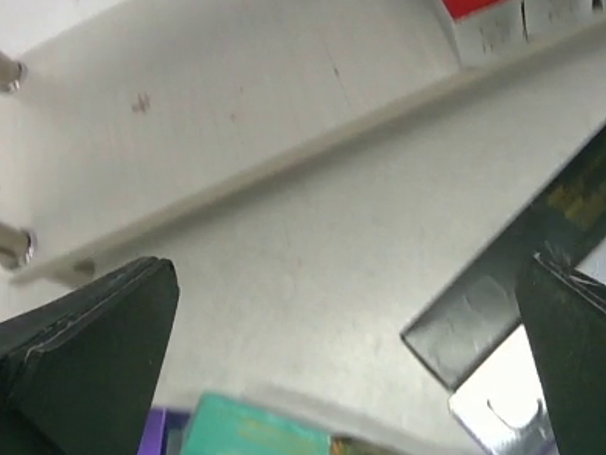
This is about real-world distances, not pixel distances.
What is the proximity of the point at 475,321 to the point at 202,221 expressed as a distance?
0.224 metres

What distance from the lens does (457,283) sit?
32.7 centimetres

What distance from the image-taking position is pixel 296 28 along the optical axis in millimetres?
409

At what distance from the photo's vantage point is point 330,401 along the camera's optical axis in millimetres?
379

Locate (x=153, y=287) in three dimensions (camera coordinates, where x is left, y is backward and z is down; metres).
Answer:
(0.032, -0.136, 0.013)

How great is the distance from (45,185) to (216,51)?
15.4 cm

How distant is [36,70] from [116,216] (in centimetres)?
17.3

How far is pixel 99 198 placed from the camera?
418mm

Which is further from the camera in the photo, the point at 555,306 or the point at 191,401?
the point at 191,401

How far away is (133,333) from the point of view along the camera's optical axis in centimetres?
12.5

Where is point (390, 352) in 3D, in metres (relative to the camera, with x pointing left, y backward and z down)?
(-0.054, -0.376, 0.076)

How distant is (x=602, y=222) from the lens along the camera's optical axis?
31.0 cm

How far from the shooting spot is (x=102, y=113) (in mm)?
446

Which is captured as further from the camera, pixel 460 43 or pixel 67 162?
pixel 67 162

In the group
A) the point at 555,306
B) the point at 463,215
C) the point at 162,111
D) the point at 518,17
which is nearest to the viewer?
the point at 555,306

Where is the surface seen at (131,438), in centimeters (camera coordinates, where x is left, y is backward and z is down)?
(3.4, -12.6, 4.2)

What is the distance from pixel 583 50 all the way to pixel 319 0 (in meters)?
0.185

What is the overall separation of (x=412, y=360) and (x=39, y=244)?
258mm

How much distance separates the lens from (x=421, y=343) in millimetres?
324

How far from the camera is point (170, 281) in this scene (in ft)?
0.492

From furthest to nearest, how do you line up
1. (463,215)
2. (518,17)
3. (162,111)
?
(162,111), (463,215), (518,17)

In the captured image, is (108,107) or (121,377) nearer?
(121,377)
